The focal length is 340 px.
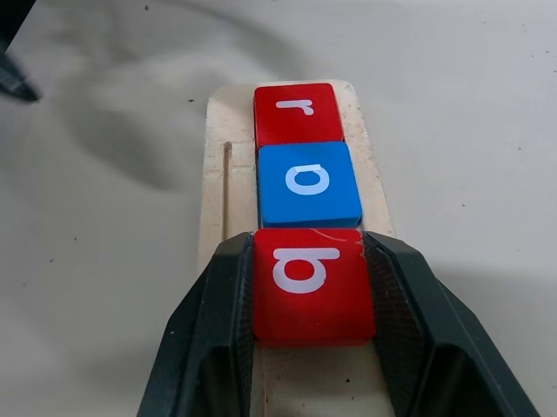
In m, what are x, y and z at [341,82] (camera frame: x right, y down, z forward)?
(0.029, -0.054, 0.147)

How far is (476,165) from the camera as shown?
127 mm

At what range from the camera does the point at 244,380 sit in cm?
6.6

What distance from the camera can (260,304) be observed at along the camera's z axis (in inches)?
3.31

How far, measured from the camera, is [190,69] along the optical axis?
0.162m

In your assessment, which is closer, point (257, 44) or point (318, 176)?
point (318, 176)

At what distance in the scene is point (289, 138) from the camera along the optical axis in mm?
121

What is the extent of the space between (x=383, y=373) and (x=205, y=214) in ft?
0.225

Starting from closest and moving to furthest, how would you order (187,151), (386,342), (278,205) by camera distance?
1. (386,342)
2. (278,205)
3. (187,151)

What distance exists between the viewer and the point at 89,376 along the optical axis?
9.0 centimetres

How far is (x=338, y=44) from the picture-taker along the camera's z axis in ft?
0.559

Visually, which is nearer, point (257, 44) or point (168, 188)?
point (168, 188)

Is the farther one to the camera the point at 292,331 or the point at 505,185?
the point at 505,185

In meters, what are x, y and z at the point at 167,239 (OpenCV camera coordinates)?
(-0.034, 0.010, 0.111)

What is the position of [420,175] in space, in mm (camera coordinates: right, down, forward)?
(53, -12, 125)

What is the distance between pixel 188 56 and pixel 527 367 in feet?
0.583

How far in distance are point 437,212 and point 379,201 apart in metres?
0.021

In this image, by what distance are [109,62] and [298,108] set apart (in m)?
0.102

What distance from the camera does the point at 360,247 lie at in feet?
0.300

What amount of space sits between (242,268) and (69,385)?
60 mm

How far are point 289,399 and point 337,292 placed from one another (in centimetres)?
2.9

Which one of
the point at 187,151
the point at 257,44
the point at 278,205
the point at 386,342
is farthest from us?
the point at 257,44

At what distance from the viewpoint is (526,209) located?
117 mm
